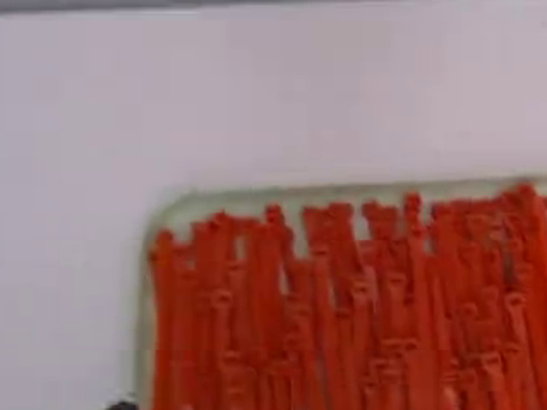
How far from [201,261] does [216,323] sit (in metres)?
0.04

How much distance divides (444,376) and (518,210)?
9.9 centimetres

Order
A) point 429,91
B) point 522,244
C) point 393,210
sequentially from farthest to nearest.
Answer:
point 429,91
point 393,210
point 522,244

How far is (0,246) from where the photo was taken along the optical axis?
14.99 inches

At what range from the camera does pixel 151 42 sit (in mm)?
423

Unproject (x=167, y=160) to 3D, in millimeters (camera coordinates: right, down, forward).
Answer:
(-59, -25, 391)

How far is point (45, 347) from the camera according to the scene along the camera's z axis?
357mm

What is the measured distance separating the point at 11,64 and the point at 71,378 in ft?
0.64

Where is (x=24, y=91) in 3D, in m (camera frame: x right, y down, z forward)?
(-0.144, -0.067, 0.417)

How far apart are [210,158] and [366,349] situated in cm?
14.0

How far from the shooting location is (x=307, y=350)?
33.1 cm

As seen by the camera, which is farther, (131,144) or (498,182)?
(131,144)

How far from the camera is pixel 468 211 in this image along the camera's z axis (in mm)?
352

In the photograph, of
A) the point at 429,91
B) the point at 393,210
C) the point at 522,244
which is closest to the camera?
the point at 522,244

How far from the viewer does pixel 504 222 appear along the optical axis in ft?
1.13

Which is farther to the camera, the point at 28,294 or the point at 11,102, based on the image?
the point at 11,102

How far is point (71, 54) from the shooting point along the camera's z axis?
42.5 centimetres

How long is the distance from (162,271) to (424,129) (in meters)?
0.17

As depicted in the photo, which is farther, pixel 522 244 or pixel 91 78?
pixel 91 78

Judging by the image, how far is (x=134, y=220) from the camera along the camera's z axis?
0.38 meters

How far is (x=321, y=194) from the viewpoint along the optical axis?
0.37m

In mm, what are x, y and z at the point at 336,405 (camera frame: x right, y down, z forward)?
(31, 96, 320)

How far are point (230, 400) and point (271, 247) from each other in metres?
0.08
